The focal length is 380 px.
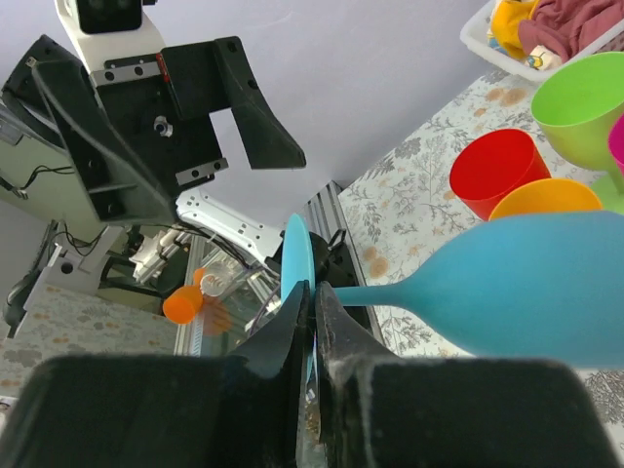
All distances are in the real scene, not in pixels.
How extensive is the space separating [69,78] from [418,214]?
1.708 feet

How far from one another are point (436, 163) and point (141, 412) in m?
0.691

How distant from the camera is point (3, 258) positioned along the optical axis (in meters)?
2.118

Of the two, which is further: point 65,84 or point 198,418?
point 65,84

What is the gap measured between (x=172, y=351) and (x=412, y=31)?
7.491ft

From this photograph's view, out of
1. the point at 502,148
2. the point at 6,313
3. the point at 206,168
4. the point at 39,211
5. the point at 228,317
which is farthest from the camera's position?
the point at 39,211

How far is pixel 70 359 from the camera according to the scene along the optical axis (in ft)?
0.113

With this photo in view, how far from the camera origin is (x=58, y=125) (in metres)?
0.223

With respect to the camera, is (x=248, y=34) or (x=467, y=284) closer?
(x=467, y=284)

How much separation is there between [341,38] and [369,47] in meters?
0.054

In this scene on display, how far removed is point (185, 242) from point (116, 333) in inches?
48.66

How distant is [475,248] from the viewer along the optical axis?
0.169 m

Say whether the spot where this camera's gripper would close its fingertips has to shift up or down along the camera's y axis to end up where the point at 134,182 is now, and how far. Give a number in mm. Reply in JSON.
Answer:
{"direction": "up", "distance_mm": 51}

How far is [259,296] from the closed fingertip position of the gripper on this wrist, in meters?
0.710

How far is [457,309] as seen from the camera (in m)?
0.165

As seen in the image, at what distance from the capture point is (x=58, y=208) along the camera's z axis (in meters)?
2.340

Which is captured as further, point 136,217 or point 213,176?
point 213,176

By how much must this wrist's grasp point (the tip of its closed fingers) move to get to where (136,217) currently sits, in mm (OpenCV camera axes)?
(-110, -31, 86)

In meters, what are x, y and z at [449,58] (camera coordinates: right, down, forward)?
(0.260, -0.349, 0.732)

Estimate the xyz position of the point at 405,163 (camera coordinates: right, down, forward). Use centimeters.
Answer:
(17.1, -14.4, 73.0)

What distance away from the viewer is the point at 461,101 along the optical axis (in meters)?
0.705

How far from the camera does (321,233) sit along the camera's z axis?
0.802 m

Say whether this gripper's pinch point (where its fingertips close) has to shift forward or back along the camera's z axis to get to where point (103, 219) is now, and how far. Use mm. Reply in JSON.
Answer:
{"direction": "forward", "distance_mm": 95}

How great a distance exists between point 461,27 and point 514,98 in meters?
0.190

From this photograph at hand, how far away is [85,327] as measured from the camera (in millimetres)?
2160

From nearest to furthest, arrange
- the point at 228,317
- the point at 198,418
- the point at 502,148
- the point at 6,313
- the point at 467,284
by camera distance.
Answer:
the point at 198,418, the point at 467,284, the point at 502,148, the point at 6,313, the point at 228,317

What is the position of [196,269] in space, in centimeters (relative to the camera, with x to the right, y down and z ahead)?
(-36.4, 9.5, 116.7)
